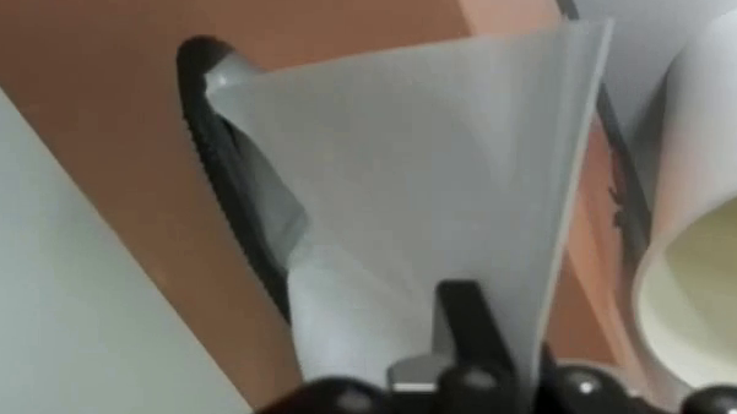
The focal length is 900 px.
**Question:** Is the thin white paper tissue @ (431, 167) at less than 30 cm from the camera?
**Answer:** yes

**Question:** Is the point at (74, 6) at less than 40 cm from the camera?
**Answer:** yes

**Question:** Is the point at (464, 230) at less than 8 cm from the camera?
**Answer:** no

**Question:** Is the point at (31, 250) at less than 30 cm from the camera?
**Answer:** no

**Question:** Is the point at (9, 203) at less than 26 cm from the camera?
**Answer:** no

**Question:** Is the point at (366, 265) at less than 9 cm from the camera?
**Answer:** no

